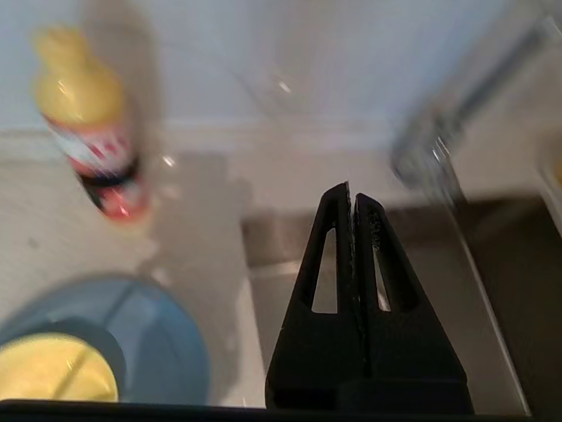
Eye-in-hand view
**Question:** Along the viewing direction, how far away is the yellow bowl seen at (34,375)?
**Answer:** Approx. 13.4 in

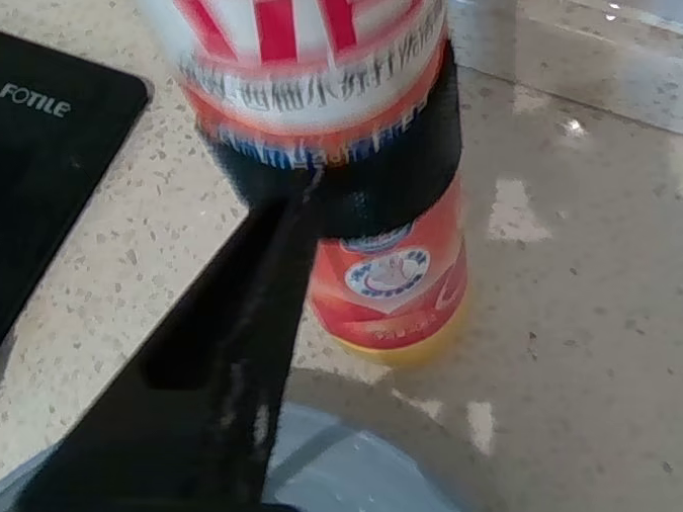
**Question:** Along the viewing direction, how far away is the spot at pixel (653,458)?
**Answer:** Approx. 8.3 in

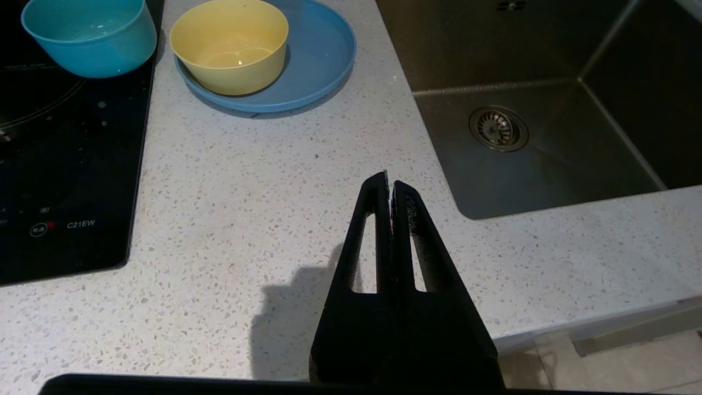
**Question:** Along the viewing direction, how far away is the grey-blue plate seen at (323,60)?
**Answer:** Approx. 16.3 in

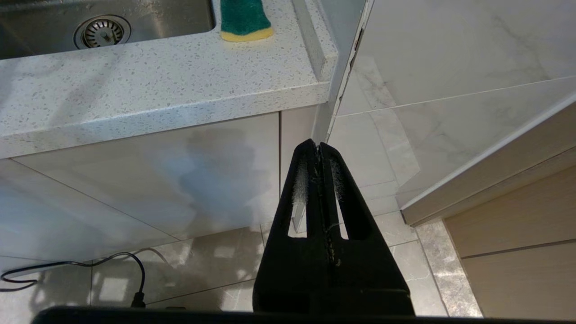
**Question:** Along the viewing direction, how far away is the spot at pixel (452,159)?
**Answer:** Approx. 23.5 in

